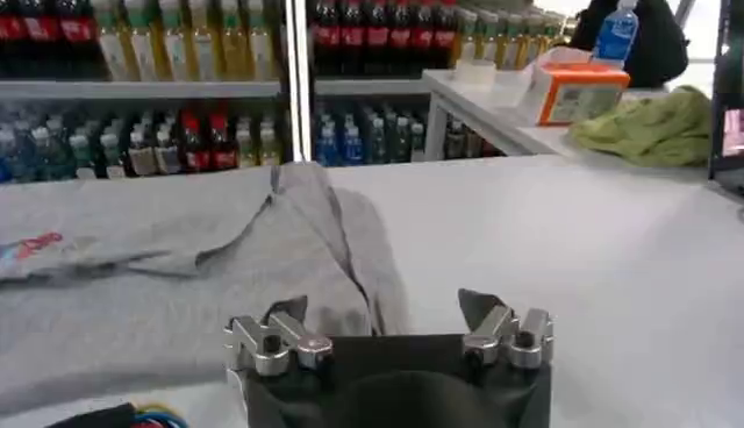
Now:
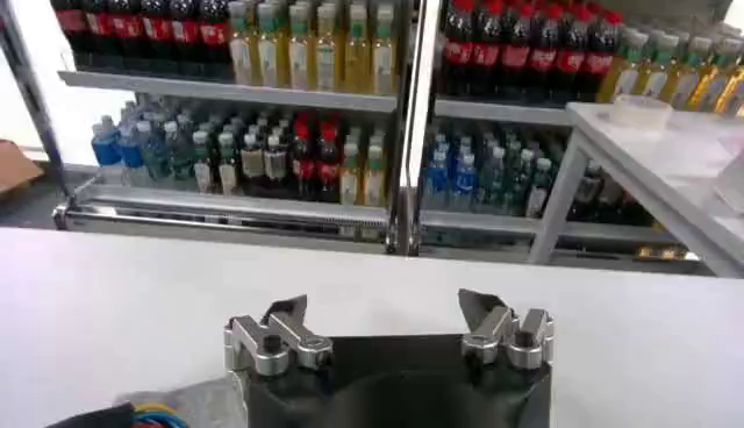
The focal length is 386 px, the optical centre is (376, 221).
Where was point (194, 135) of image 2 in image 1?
[71, 140]
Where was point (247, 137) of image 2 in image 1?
[133, 136]
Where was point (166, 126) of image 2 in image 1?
[35, 133]
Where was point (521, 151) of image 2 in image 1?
[397, 120]
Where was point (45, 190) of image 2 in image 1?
out of view
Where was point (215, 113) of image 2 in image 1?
[92, 117]
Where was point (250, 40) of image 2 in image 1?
[121, 35]
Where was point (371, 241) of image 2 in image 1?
hidden
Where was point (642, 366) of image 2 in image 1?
[463, 202]
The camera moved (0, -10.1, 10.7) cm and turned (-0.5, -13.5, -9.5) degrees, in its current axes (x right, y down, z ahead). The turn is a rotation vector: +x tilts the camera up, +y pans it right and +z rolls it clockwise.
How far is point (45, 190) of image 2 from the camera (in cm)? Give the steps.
Same point in image 1: out of view, so can't triangulate
Depth by eye ≈ 180.8 cm
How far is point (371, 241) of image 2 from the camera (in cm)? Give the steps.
Same point in image 1: hidden, so can't triangulate
Depth by eye ≈ 118.5 cm
